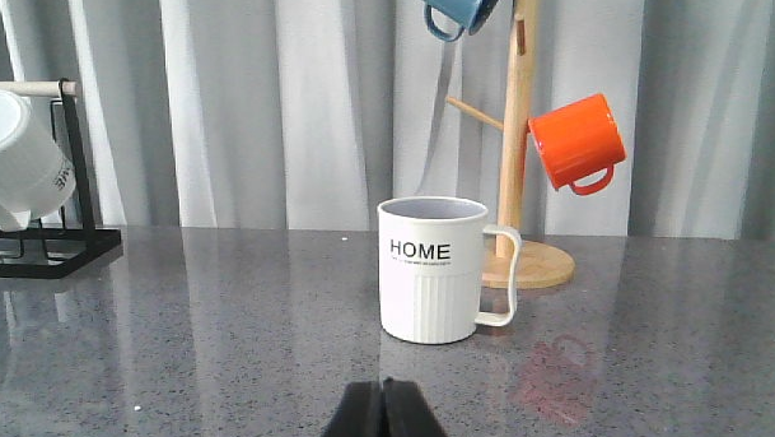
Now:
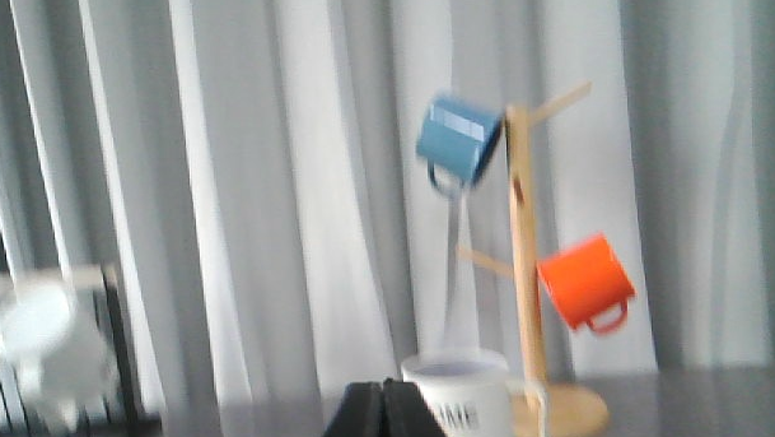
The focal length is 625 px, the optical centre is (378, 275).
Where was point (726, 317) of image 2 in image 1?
[707, 192]
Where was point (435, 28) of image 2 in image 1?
out of view
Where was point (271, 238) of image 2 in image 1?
[246, 67]
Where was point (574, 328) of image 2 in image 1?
[556, 185]
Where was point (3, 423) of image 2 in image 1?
out of view
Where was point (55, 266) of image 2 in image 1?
[8, 77]
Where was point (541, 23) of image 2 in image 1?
out of view
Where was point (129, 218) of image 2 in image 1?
[88, 27]
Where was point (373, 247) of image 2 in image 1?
[356, 86]
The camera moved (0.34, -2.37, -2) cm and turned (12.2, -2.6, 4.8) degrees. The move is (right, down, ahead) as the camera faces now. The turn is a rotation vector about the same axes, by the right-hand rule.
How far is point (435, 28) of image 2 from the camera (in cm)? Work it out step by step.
Same point in image 1: out of view, so can't triangulate
Depth ≈ 71.0 cm
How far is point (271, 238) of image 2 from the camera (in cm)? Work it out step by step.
Same point in image 1: (246, 67)
Lens distortion: small
Without the rotation = (246, 67) rotated by (-12.2, 2.6, -4.8) degrees = (270, 218)
Shift in y = 218 - 238 = -20 px
Pixels from centre = 218 - 275 = -57 px
Depth = (focal length * move down - pixels from centre * move ahead) / shift = (625 * (-2.37) - (-57) * (-2)) / (-20) = (-1481.25 - 114) / (-20) = -1595.25 / (-20) = 79.8 cm
